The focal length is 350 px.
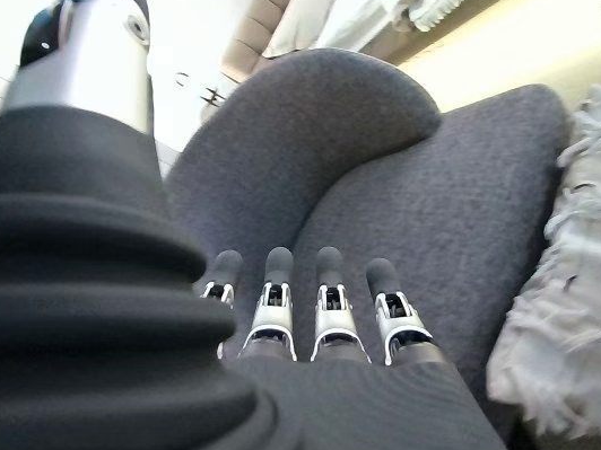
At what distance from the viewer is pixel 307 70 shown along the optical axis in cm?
72.2

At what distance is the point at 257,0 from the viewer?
2220 millimetres

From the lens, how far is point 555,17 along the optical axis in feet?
3.487

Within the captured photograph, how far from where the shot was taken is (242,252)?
3.088ft

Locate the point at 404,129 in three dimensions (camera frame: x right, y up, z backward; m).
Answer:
(0.213, 0.197, -0.701)

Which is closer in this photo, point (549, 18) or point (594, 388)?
point (594, 388)

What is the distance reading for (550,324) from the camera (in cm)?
40.6

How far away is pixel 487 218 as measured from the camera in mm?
493

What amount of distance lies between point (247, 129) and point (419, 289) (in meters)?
0.611

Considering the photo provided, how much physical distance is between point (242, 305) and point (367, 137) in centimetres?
48.3

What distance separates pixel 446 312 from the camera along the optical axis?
0.476m

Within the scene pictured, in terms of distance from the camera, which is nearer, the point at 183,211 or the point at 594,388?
the point at 594,388

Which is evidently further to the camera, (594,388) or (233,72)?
(233,72)

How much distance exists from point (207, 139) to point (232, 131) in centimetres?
8.1

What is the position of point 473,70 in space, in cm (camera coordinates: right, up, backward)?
(66.2, 59.4, -130.8)

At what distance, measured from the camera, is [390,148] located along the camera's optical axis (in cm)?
76.6

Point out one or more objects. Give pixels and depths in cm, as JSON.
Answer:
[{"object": "armchair", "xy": [408, 197], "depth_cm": 62.6}]

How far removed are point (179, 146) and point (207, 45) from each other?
27.05 inches
